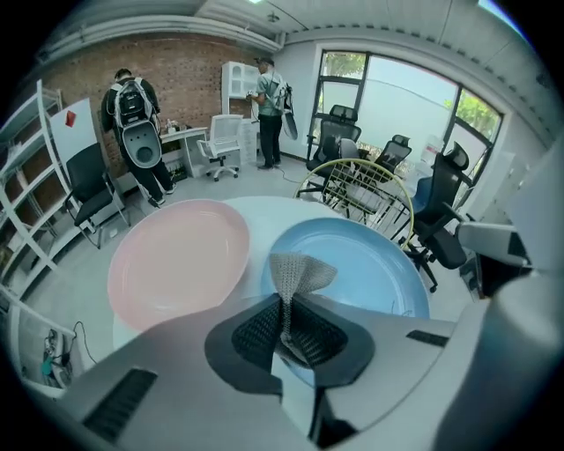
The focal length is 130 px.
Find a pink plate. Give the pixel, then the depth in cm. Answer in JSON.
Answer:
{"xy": [175, 256], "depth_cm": 18.5}

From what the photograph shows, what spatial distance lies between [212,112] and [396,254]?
3.010 meters

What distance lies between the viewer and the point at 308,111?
2186 mm

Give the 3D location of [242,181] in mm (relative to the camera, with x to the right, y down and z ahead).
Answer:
(-579, -645, 1789)

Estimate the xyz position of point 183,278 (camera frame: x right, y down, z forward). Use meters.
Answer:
(-0.146, 0.075, 0.161)

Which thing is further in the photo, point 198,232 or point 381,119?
point 381,119

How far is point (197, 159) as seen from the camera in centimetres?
180.0

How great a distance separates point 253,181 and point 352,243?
72.79 inches

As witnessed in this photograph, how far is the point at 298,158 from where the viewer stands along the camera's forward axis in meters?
2.882

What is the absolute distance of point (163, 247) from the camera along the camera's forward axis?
7.46 inches

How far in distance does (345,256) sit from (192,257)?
0.255 meters

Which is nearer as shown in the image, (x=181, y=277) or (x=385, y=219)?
(x=181, y=277)

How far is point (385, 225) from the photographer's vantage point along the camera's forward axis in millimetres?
1459

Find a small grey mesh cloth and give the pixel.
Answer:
(300, 271)

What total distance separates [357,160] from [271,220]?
1.898 feet

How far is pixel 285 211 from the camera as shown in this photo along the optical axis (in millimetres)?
295

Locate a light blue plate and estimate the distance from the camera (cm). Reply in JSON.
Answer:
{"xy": [374, 263], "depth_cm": 20.0}

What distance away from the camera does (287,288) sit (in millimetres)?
82

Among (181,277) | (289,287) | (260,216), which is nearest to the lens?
(289,287)

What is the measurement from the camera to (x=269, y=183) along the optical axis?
6.006 feet
